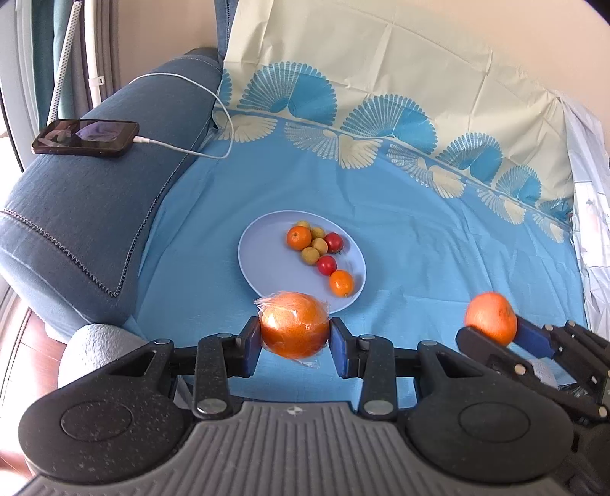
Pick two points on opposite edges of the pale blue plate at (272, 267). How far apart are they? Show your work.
True size ≈ 19.7 cm
Edge pixels: (238, 243), (365, 274)
Apparent size = √((365 − 238)² + (274 − 243)²) = 131 px
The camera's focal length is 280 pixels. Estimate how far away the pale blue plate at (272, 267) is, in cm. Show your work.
Depth = focal length × true size / apparent size = 280 × 19.7 / 131 = 42.1 cm
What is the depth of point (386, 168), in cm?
66.4
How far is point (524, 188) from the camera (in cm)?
77.6
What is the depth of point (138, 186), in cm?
33.8
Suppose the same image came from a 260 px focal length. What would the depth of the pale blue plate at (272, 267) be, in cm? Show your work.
Depth = focal length × true size / apparent size = 260 × 19.7 / 131 = 39.1 cm
